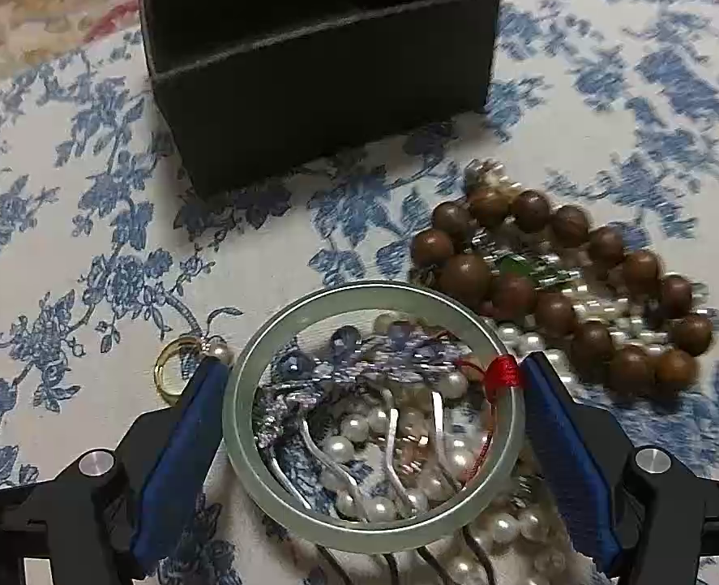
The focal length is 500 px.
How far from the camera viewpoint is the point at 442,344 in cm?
12.7

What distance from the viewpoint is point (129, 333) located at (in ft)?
0.50

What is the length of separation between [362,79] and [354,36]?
0.02 m

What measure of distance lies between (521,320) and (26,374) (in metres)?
0.16

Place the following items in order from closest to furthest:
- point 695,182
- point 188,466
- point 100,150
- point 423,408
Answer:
point 188,466
point 423,408
point 695,182
point 100,150

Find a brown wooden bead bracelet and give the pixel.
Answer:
[571,287]

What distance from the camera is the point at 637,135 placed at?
18.8cm

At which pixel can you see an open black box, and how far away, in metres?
[312, 40], 0.142 metres

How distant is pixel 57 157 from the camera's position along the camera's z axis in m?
0.20

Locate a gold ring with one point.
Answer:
(178, 368)

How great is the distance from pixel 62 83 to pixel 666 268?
32.2 centimetres

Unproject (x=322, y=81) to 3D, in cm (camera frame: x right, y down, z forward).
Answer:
(-1.3, -7.1, 15.7)

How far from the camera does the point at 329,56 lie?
0.15 m

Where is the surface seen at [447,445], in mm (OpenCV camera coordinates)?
(22, 39, 121)

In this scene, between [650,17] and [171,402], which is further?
[650,17]

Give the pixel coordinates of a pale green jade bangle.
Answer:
[369,417]

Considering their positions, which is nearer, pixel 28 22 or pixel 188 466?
pixel 188 466

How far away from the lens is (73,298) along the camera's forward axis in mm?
160

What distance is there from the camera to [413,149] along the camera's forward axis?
0.19 metres

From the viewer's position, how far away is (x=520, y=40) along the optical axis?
0.23 meters

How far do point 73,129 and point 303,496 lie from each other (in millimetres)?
209
